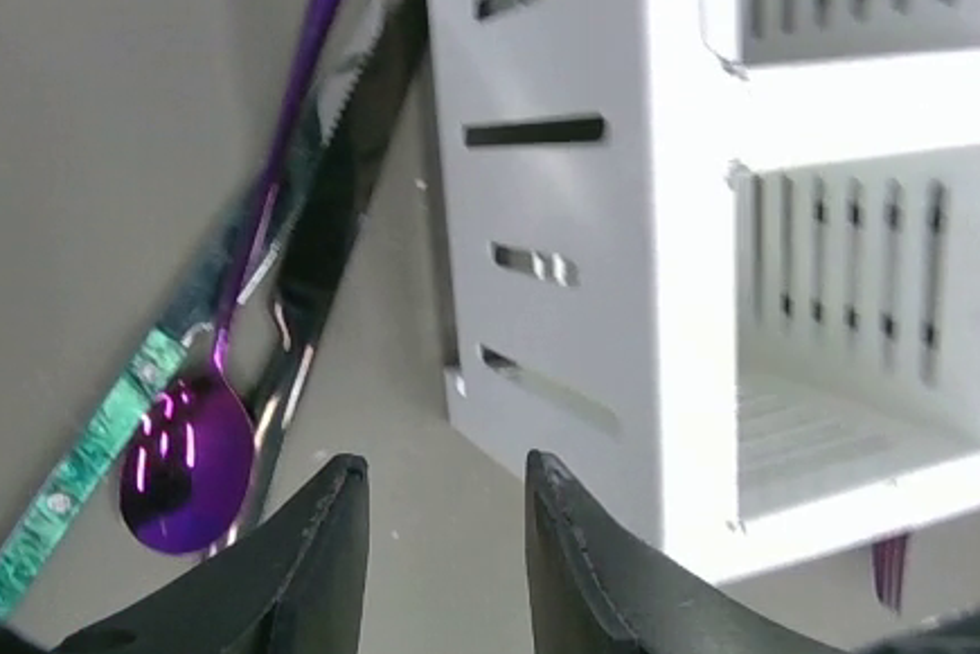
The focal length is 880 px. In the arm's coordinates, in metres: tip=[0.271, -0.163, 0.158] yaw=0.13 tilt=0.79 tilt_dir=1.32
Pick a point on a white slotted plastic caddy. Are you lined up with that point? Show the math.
White slotted plastic caddy: at (667, 325)
Spot straight below the gripper: (295, 360)
Offset right in the picture ≈ 0.048 m
Offset up in the picture ≈ 0.022 m
Picture right, in the arm's axes = (cos(yaw), sin(yaw)) = (cos(0.13), sin(0.13)) = (0.992, 0.130)
Picture up, in the arm's axes = (-sin(yaw), cos(yaw)) = (-0.130, 0.992)
Move = offset right × picture right + offset up × picture up = 0.048 × (0.992, 0.130) + 0.022 × (-0.130, 0.992) = (0.045, 0.028) m
New position = tip + move = (0.271, -0.163) + (0.045, 0.028) = (0.316, -0.135) m
Distance to move = √(0.045² + 0.028²) = 0.053 m
Lined up (within 0.02 m)? 0.053 ≥ 0.02, so no
